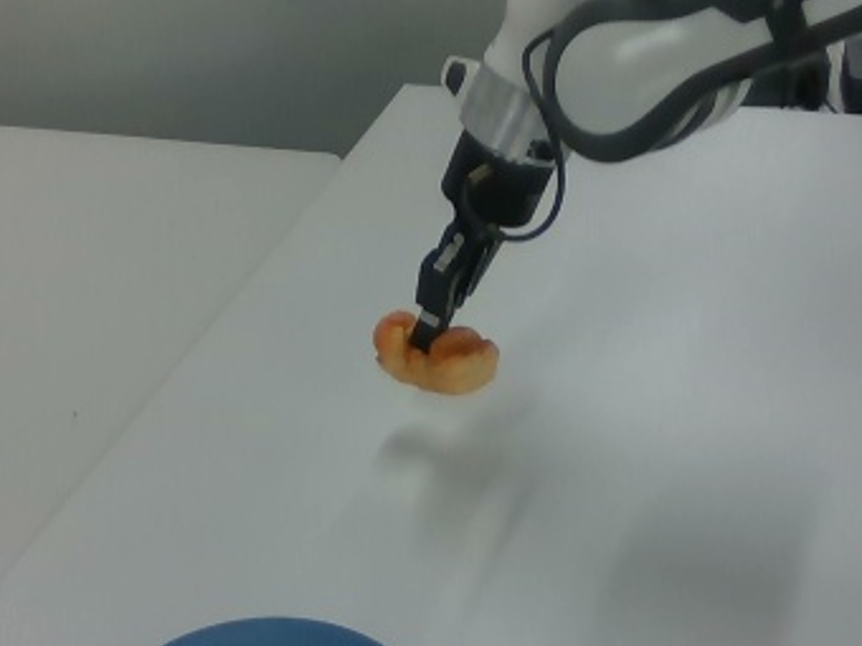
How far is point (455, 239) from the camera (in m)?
1.17
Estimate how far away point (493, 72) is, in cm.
110.5
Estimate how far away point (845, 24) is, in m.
0.91
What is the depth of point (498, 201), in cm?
114.5
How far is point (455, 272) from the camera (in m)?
1.16
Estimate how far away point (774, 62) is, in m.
0.93
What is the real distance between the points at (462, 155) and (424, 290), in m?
0.10
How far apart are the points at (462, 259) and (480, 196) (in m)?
0.05
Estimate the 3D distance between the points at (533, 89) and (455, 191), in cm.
10.1
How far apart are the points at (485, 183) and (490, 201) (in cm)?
1.4
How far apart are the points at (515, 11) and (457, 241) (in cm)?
17.2
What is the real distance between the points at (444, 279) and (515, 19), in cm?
19.3
